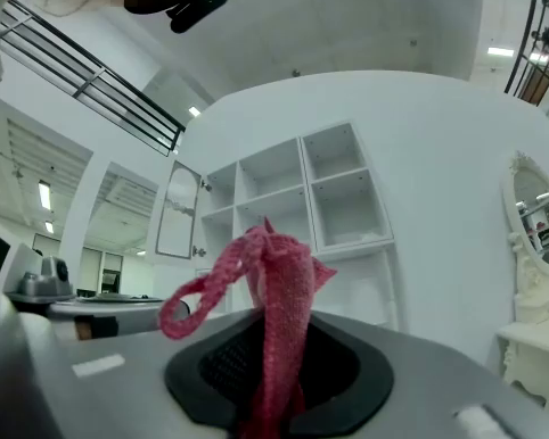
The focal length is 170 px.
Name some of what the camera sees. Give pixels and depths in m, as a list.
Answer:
- cloth (278, 313): 0.074 m

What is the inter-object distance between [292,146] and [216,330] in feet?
3.161

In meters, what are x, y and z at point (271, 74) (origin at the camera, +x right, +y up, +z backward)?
(-0.105, 3.486, -3.451)

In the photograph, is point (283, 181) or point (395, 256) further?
point (283, 181)

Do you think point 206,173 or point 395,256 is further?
point 206,173

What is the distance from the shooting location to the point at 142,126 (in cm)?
214.3

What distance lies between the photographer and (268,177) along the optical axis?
1158 millimetres

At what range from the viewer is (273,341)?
0.074 meters

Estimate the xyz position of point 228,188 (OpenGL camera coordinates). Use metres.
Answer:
(-0.343, 0.234, -1.256)

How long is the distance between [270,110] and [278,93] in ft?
0.947

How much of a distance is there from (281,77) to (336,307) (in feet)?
15.690

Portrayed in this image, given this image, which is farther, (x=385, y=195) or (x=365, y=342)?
(x=385, y=195)

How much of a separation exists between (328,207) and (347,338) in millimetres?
873

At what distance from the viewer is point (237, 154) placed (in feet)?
4.622

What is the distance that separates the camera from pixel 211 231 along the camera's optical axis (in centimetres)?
103.9

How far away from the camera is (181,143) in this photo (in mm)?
2237

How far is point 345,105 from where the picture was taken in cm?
107.5

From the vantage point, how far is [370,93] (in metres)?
1.013
